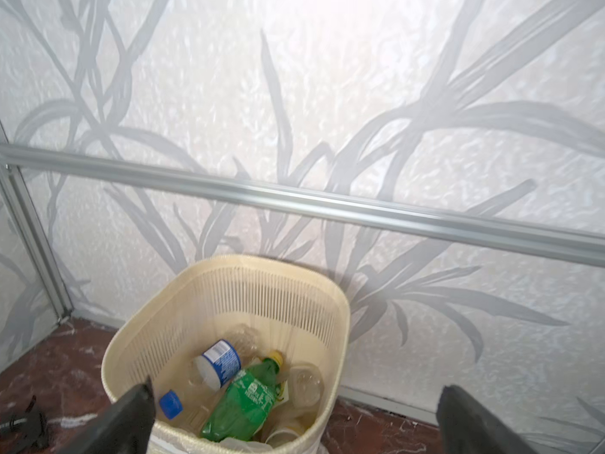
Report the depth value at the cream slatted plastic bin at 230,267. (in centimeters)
45.4 cm

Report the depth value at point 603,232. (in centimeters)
39.1 cm

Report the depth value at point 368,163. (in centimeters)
42.8 cm

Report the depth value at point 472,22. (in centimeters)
33.5 cm

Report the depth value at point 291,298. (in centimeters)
45.4 cm

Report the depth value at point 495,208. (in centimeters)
41.2 cm

